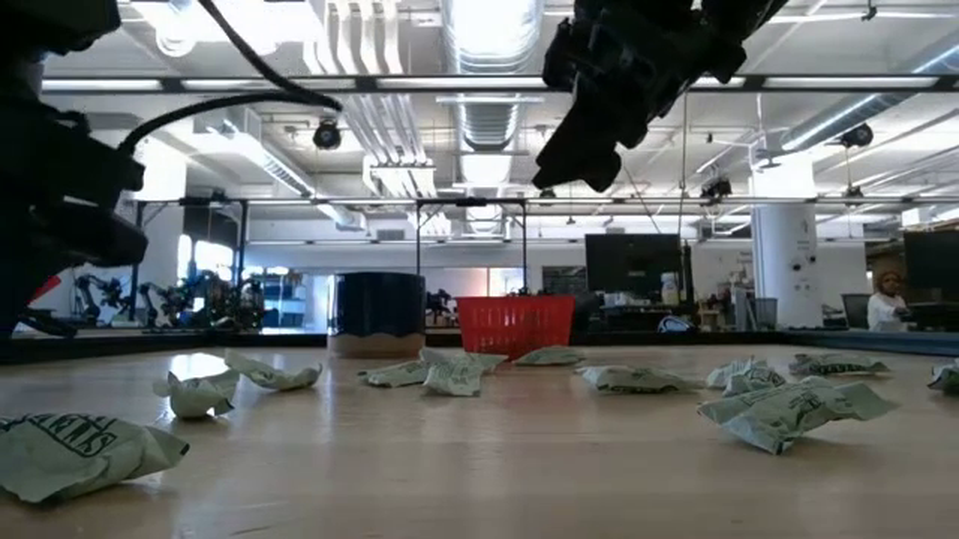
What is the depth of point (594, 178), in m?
0.498
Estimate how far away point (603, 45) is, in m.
0.370
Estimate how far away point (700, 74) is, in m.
0.427
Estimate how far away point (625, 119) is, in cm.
37.0
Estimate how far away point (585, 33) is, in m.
0.397
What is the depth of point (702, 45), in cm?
41.3
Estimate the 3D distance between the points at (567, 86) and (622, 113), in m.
0.099
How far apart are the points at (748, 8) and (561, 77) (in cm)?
16.1
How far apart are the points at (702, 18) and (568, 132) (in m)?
0.166
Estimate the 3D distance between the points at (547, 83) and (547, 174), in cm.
10.0
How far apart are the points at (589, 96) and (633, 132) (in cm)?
6.4
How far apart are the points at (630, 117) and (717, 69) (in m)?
0.147
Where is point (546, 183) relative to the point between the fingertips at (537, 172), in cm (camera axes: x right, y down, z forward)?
0.9, 0.6, 1.3
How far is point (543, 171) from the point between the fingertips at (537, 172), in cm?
1.9
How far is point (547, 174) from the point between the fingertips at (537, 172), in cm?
2.0
